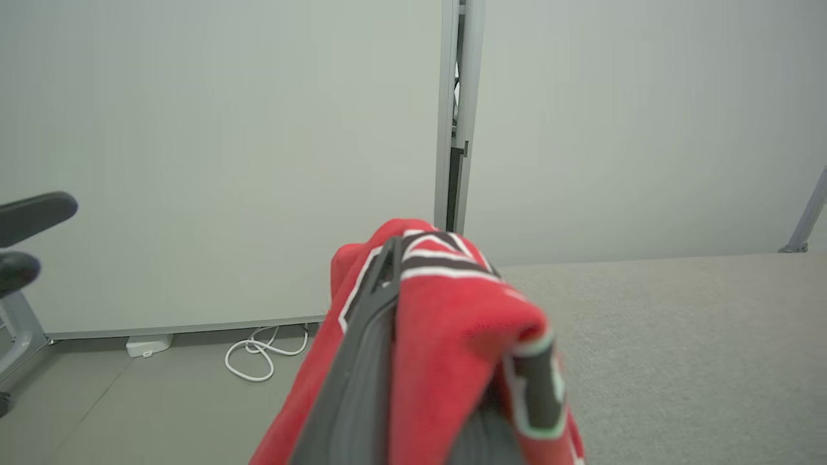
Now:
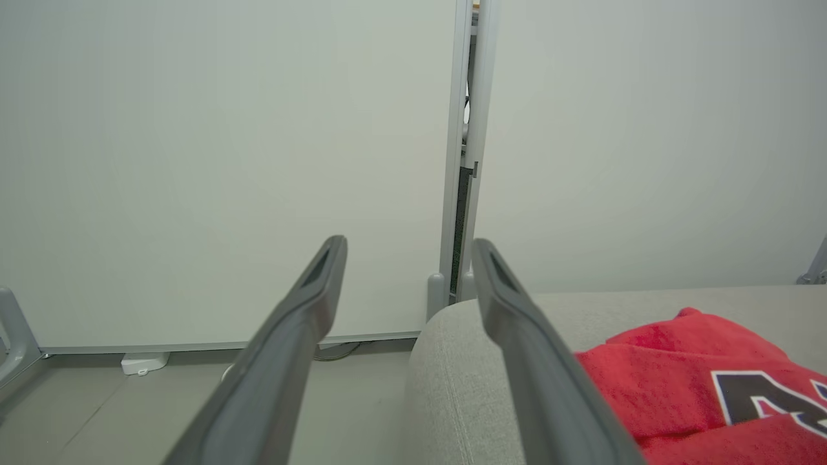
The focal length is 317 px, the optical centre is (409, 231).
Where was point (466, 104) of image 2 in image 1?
[456, 86]
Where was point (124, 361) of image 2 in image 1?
[129, 344]
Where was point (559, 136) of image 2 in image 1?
[546, 116]
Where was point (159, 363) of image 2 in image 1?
[163, 345]
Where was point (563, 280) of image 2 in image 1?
[552, 257]
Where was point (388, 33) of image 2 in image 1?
[378, 16]
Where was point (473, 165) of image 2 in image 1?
[463, 145]
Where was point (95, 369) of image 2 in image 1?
[101, 352]
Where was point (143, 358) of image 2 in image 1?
[147, 340]
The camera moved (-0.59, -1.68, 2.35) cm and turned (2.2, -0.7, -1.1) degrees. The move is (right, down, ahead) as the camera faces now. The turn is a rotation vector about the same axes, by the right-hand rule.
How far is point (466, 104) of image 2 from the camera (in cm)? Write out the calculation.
In image 1: (456, 86)
Lens distortion: small
With the camera's turn undone = (456, 86) rotated by (-2.2, 0.7, 1.1) degrees = (462, 101)
Shift in x = 462 - 466 = -4 px, too small to triangulate
Depth by eye ≈ 62.7 cm
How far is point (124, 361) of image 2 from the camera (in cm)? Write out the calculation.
In image 1: (129, 344)
Lens distortion: too large to triangulate
Depth by eye ≈ 73.4 cm
